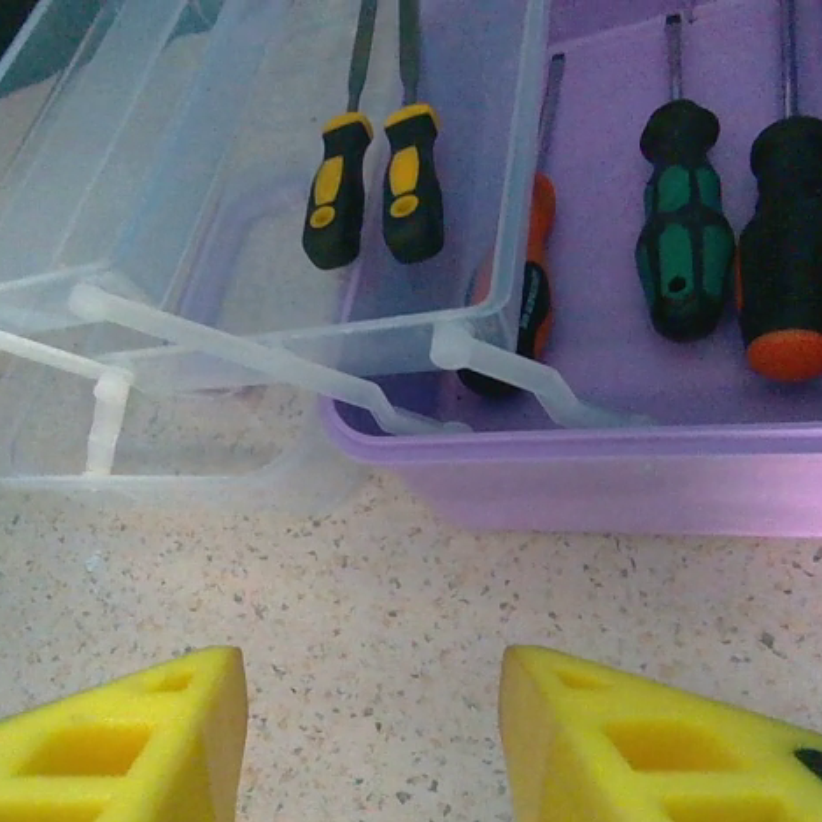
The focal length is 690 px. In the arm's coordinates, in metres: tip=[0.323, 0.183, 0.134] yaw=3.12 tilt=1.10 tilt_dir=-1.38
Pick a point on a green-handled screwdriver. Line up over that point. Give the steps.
Green-handled screwdriver: pixel (679, 246)
Where the gripper would land: (551, 786)
Gap right in the image ≈ 0.071 m
Gap up in the image ≈ 0.145 m
Image right, in the arm's axes = (cos(yaw), sin(yaw)) = (cos(3.12), sin(3.12)) = (-1.000, 0.022)
Image up, in the arm's axes = (-sin(yaw), cos(yaw)) = (-0.022, -1.000)
Move = gap right × image right + gap up × image up = 0.071 × (-1.000, 0.022) + 0.145 × (-0.022, -1.000) = (-0.074, -0.143) m
Target = tip + move = (0.323, 0.183) + (-0.074, -0.143) = (0.249, 0.040) m
Length of the move = √((-0.074)² + (-0.143)²) = 0.161 m
Lined up before moving (within 0.02 m)? 0.161 ≥ 0.02, so no
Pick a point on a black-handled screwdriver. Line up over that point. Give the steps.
Black-handled screwdriver: pixel (793, 263)
Where the gripper would land: (551, 786)
Gap right in the image ≈ 0.097 m
Gap up in the image ≈ 0.126 m
Image right, in the arm's axes = (cos(yaw), sin(yaw)) = (cos(3.12), sin(3.12)) = (-1.000, 0.022)
Image up, in the arm's axes = (-sin(yaw), cos(yaw)) = (-0.022, -1.000)
Move = gap right × image right + gap up × image up = 0.097 × (-1.000, 0.022) + 0.126 × (-0.022, -1.000) = (-0.100, -0.124) m
Target = tip + move = (0.323, 0.183) + (-0.100, -0.124) = (0.223, 0.059) m
Length of the move = √((-0.100)² + (-0.124)²) = 0.159 m
Lined up before moving (within 0.02 m)? 0.159 ≥ 0.02, so no
